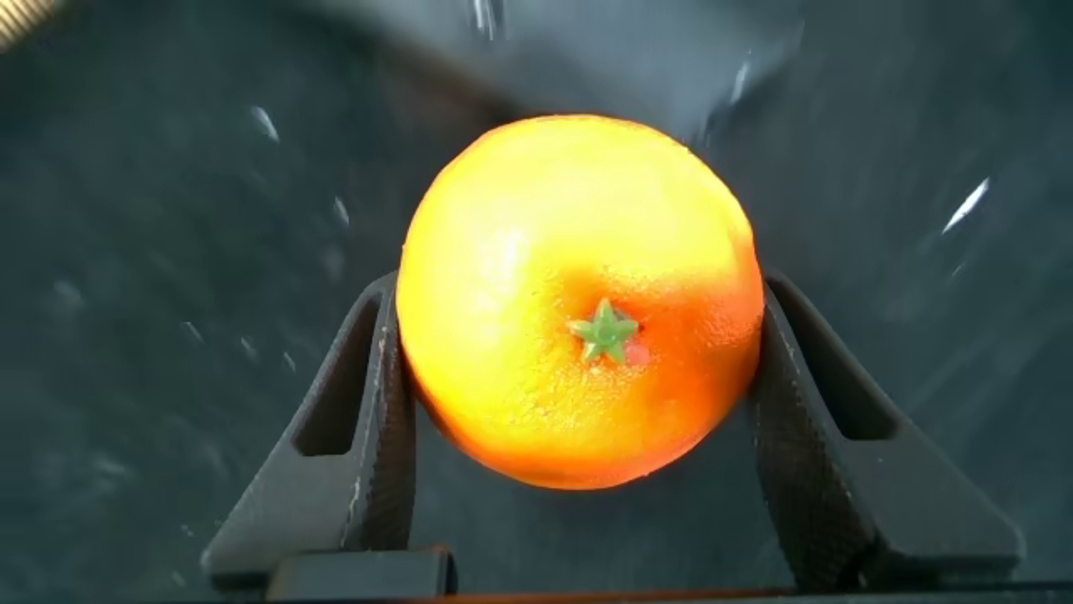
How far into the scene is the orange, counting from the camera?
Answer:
Approx. 8.2 centimeters.
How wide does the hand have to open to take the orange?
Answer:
Approx. 6.6 centimeters.
